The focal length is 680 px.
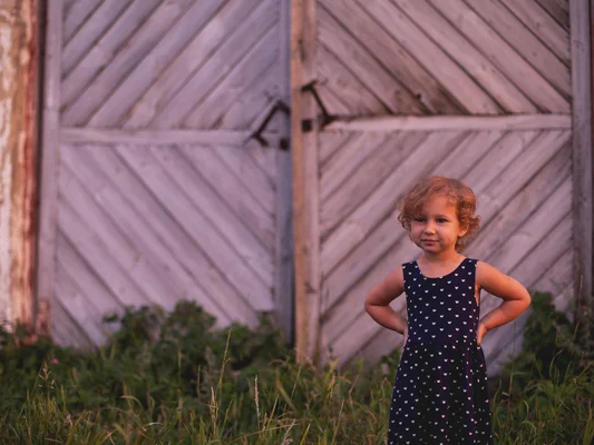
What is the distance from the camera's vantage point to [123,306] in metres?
4.47

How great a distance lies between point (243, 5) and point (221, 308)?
1.99 m

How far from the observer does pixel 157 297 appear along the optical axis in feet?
14.6

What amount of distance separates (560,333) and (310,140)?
180 centimetres

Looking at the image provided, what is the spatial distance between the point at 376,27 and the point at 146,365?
8.07ft

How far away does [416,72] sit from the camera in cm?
420

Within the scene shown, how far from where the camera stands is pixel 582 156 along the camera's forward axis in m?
4.12

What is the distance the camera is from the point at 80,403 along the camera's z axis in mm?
3532

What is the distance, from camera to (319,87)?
4182mm

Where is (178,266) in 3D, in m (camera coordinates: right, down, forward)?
(-0.77, 0.29, 4.44)

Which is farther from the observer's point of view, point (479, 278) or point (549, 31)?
point (549, 31)

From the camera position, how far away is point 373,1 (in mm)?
4205

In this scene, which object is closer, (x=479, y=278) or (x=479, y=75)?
(x=479, y=278)

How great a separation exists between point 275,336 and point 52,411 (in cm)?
168

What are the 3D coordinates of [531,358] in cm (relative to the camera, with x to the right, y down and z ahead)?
(127, 74, 367)

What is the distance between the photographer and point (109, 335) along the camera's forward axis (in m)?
4.41

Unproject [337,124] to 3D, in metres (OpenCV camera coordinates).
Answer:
(0.25, -0.61, 4.17)

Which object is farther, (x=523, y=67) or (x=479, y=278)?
(x=523, y=67)

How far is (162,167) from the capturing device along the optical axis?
4466mm

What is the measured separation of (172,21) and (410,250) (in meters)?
2.16

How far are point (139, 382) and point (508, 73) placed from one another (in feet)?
9.35
